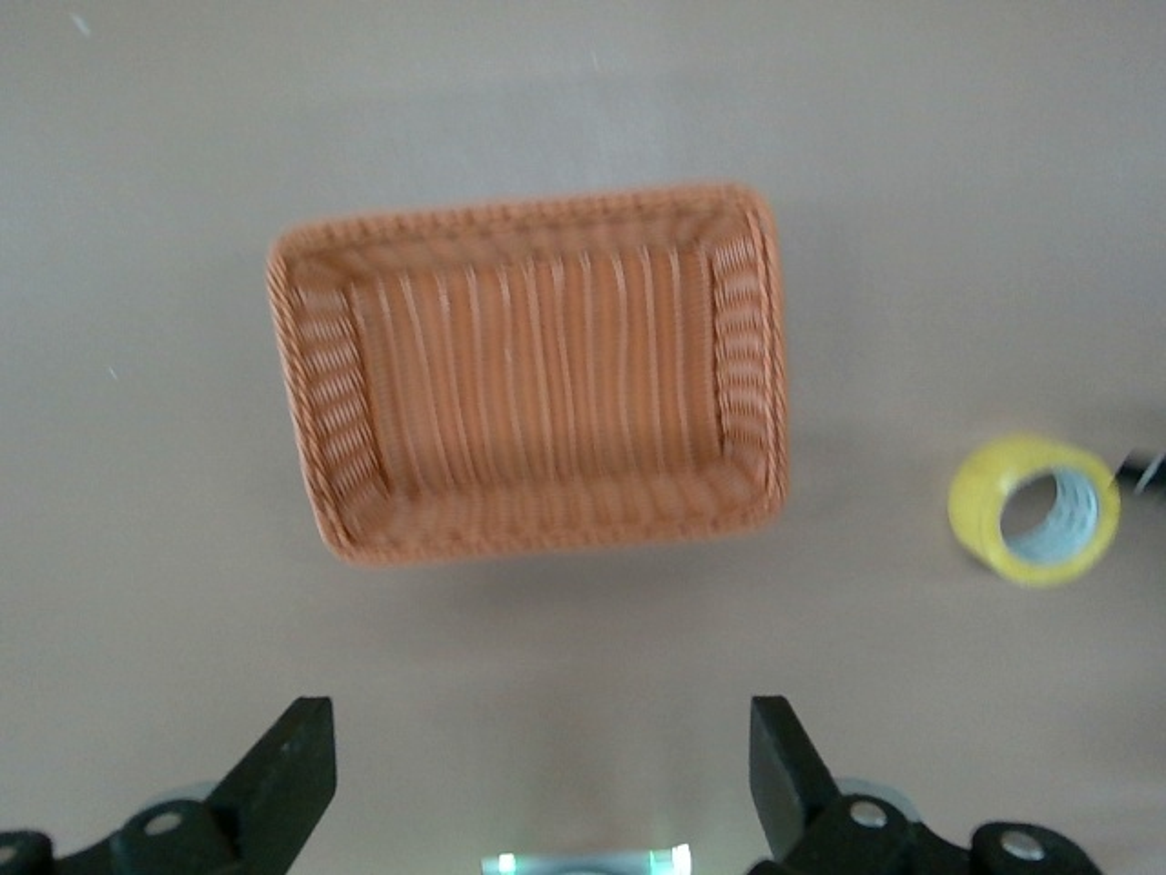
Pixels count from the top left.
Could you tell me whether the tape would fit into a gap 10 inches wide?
yes
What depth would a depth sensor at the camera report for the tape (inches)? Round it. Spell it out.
twenty-one inches
